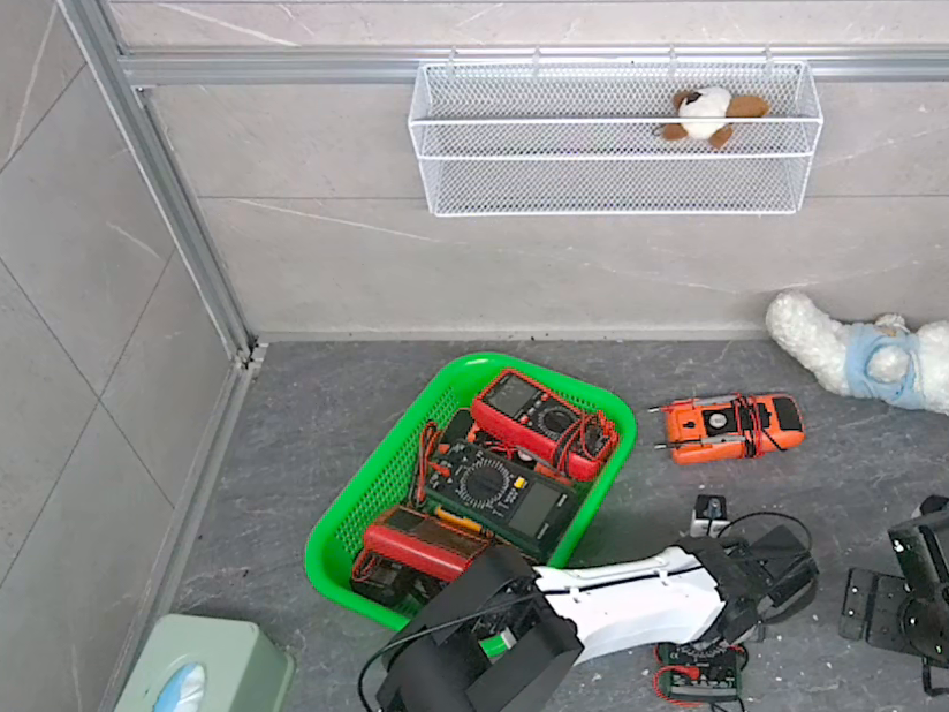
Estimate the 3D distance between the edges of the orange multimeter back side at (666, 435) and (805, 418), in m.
0.184
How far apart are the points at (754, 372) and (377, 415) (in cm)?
53.0
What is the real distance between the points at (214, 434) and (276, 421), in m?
0.113
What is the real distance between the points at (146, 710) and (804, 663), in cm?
66.6
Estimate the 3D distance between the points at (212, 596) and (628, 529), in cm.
49.5
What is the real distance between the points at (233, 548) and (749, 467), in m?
0.648
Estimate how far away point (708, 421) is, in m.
1.086
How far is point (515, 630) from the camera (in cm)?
57.2
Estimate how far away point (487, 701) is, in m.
0.519
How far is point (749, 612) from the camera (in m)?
0.694
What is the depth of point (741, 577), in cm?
70.0
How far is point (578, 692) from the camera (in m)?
0.898
